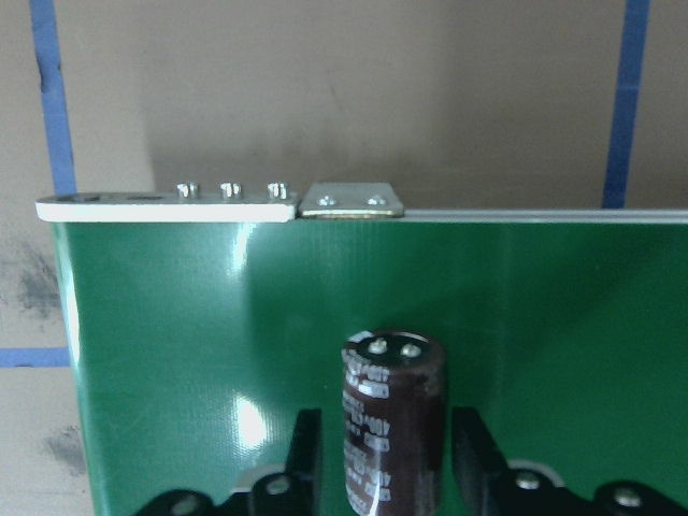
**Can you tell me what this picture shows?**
A dark brown cylindrical capacitor with two metal terminals sits between a robot gripper's black fingers, in front of a shiny green panel with a metal edge, with blue tape on a tan surface beyond.

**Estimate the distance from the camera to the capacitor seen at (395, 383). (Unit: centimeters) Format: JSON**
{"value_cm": 13.5}

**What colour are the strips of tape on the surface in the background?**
Blue

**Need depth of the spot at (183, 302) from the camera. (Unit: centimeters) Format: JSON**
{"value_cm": 16.3}

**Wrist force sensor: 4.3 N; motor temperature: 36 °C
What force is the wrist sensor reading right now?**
The wrist force sensor reads 4.3 N.

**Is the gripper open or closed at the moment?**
The gripper is open, with a gap between its two black fingers.

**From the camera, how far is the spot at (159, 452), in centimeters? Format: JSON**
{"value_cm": 17.7}

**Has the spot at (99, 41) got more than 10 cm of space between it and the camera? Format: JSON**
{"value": true}

